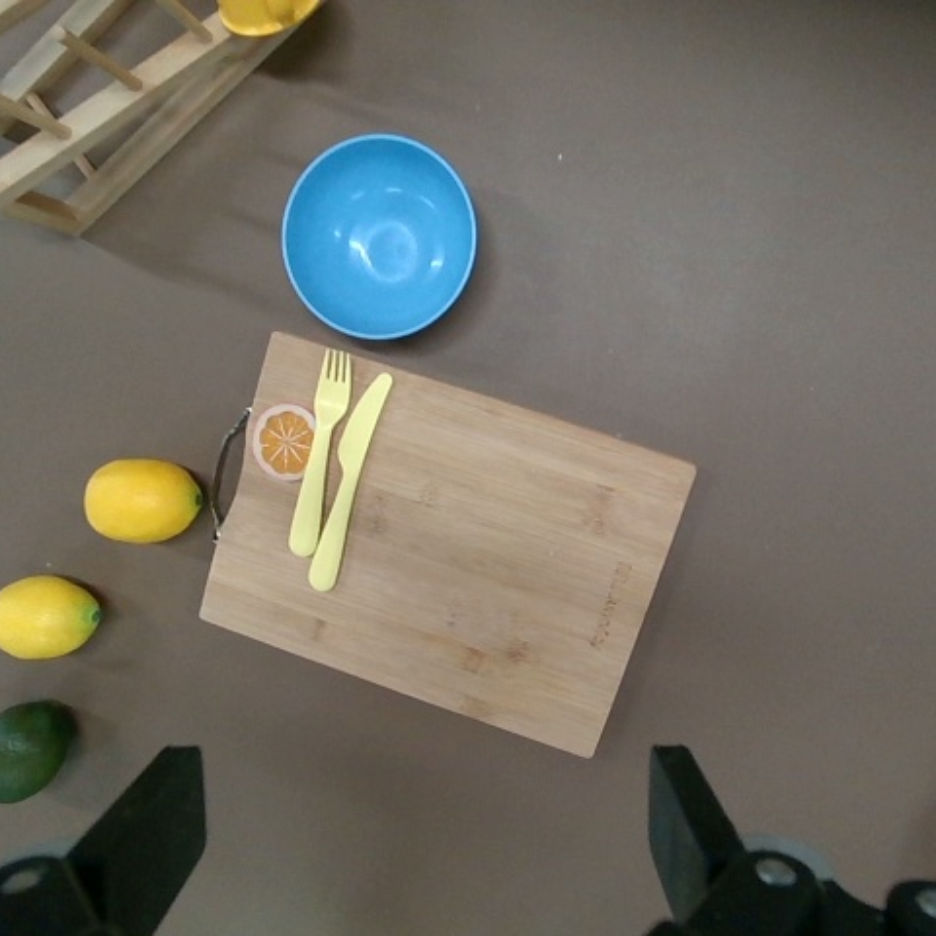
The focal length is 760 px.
- How distant is the wooden cutting board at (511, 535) from the gripper fingertips? (in mm)
- That's about 401 millimetres.
- distance left right from fingers to the orange at (281, 437)? (in mm)
- Around 138 millimetres to the left.
- How far must the jaws travel forward to reach the level of the orange at (281, 437)? (in mm)
- 415 millimetres from the fingertips.
- The orange at (281, 437) - up or down from the tool axis in the wrist image?
- Go up to aim at the orange at (281, 437).
